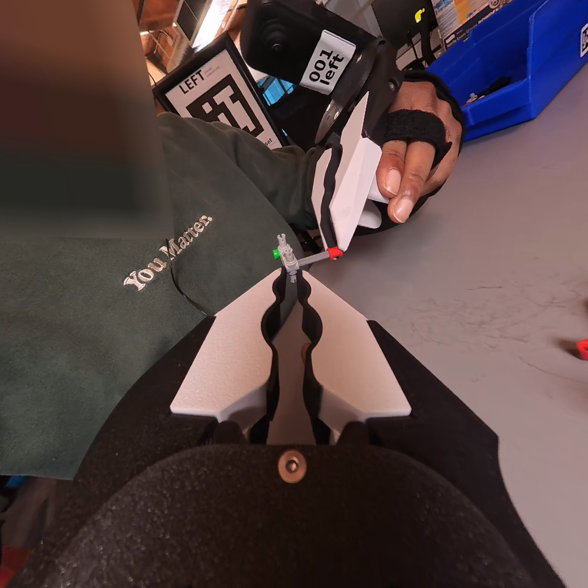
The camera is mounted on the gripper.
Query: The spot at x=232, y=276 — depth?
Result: 0.288 meters
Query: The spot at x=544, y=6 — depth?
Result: 0.249 meters
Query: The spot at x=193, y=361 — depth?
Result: 0.077 meters
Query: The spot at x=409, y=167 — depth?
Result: 0.153 meters
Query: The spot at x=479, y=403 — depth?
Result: 0.132 meters
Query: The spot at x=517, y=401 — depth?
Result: 0.124 meters
